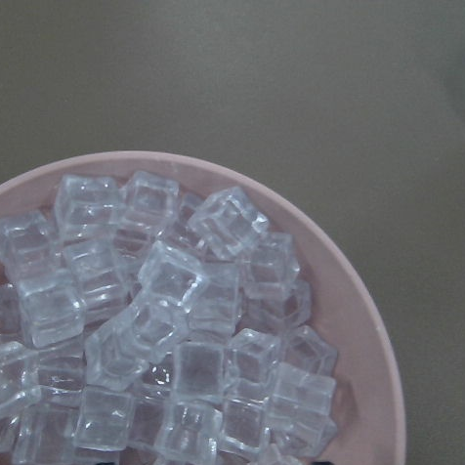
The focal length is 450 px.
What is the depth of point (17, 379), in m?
0.193
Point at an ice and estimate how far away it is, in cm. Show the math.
Location: (6, 386)
Edge pixels: (3, 343), (9, 415)
Apparent size = √((9 − 3)² + (415 − 343)²) = 72 px
Actual size ≈ 3.0 cm
Distance = focal length × actual size ÷ apparent size = 450 × 3.0 ÷ 72 = 18.8 cm
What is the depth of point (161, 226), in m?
0.201
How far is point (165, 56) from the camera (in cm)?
30.5
